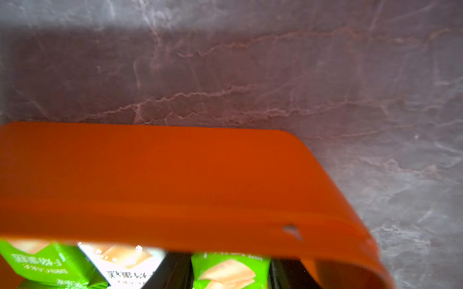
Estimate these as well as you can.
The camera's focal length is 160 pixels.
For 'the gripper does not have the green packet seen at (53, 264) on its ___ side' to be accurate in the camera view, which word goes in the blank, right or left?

right

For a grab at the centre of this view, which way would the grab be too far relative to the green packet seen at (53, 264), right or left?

right

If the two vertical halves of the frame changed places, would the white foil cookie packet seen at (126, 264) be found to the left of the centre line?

no

